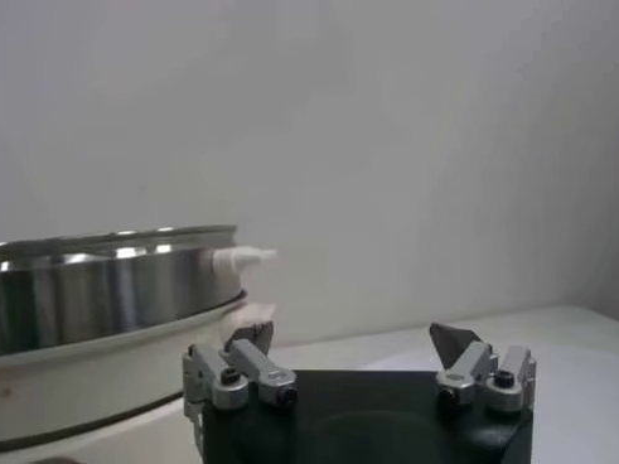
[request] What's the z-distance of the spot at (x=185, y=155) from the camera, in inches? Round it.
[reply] I'd estimate 29 inches.
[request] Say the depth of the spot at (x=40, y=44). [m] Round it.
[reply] I'd estimate 0.73 meters.
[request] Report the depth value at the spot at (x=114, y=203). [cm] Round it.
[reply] Somewhere near 77 centimeters.
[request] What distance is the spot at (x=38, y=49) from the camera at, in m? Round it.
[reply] Its depth is about 0.73 meters.
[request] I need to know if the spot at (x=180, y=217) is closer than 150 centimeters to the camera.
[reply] Yes.
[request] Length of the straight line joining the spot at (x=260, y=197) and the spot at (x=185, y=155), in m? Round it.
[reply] Looks like 0.15 meters.
